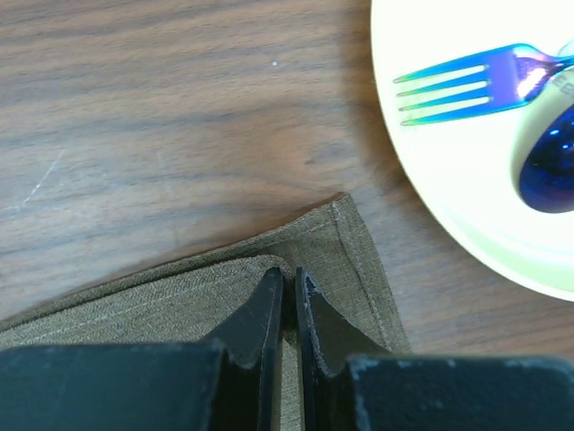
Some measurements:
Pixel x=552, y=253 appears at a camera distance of sixteen centimetres.
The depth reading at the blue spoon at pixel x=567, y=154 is fifteen centimetres.
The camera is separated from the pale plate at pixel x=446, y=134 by fifteen centimetres.
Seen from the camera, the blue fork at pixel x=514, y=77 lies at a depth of fifteen centimetres.
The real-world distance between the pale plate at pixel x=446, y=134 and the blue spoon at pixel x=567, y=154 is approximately five centimetres.
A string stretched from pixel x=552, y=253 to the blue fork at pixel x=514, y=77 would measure seven centimetres.
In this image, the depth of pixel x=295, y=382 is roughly seventeen centimetres.
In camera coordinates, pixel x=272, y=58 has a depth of fifteen centimetres.
